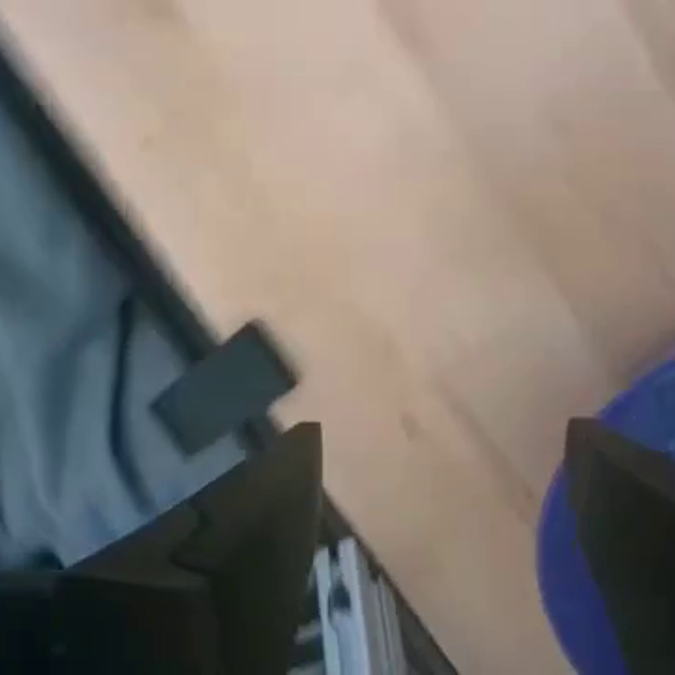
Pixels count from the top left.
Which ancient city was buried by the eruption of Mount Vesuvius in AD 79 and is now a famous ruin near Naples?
Pompeii
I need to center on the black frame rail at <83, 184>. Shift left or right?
left
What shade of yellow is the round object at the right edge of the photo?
It's blue, not yellow
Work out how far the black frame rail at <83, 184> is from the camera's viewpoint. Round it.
about 20cm
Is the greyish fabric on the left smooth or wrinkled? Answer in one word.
Wrinkled
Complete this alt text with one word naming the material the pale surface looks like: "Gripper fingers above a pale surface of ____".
Wood
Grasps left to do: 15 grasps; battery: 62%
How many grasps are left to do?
15 grasps
